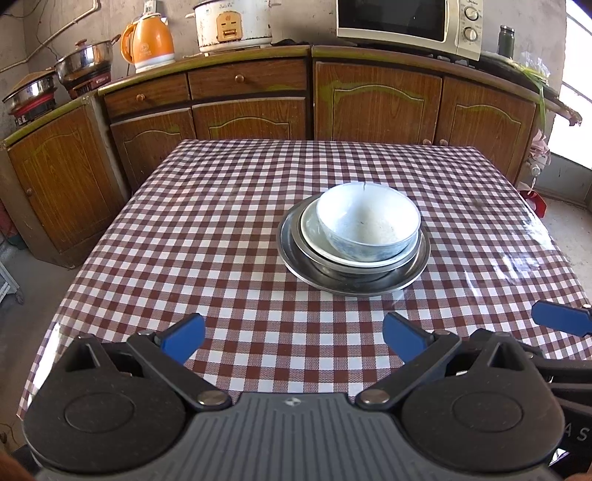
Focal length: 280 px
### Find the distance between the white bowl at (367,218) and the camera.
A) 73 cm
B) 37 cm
B)

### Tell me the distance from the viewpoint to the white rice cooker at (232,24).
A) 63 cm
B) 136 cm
A)

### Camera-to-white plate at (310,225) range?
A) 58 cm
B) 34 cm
B)

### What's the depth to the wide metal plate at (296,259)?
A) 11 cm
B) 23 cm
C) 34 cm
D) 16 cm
C)

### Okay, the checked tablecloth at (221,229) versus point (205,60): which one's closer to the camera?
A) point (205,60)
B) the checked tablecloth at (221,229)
B)

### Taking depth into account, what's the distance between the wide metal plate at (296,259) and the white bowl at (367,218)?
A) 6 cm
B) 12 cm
B)

